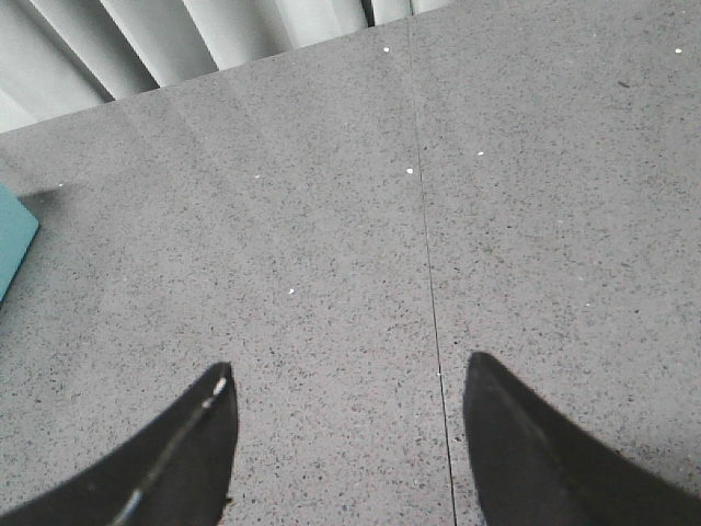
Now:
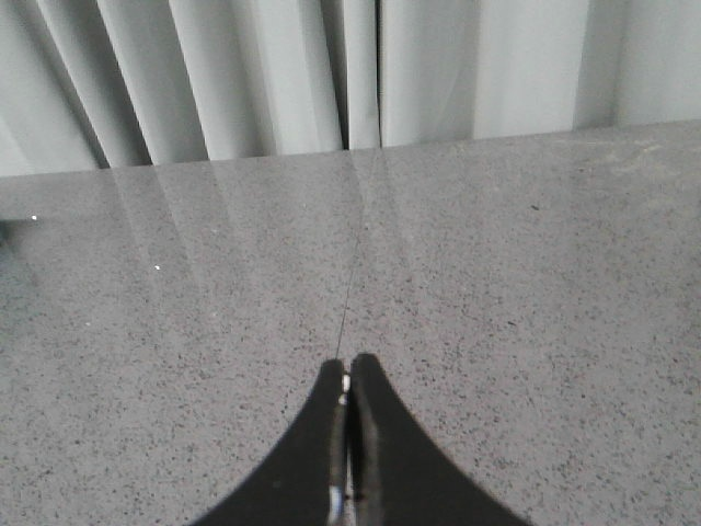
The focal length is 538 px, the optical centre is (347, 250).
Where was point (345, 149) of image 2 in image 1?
[371, 26]
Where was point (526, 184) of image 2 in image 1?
[606, 46]
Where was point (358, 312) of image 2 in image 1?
[445, 271]
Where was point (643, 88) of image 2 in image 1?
out of view
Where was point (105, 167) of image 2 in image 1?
[110, 100]
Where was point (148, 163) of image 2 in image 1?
[155, 87]
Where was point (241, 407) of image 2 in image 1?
[353, 409]
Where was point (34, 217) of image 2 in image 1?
[60, 184]
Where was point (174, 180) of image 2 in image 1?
[190, 107]
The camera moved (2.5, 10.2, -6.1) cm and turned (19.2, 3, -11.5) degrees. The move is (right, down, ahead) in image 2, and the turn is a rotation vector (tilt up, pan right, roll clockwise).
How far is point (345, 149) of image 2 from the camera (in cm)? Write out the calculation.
In image 1: (371, 26)
Lens distortion: small
Without the rotation = (371, 26) rotated by (-19.2, -3, 11.5) degrees = (366, 223)
Shift in y = 223 - 149 = 74 px
Pixels from centre = 223 - 250 = -27 px
Depth = (focal length × move down - pixels from centre × move ahead) / shift = (538 × 10.2 - (-27) × (-6.1)) / 74 = (5487.6 - 164.7) / 74 = 5322.9 / 74 = 71.9 cm
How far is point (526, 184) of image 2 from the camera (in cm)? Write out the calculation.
In image 1: (606, 46)
Lens distortion: small
Without the rotation = (606, 46) rotated by (-19.2, -3, 11.5) degrees = (576, 284)
Shift in y = 284 - 184 = 100 px
Pixels from centre = 284 - 250 = 34 px
Depth = (focal length × move down - pixels from centre × move ahead) / shift = (538 × 10.2 - 34 × (-6.1)) / 100 = (5487.6 - (-207.4)) / 100 = 5695 / 100 = 57.0 cm
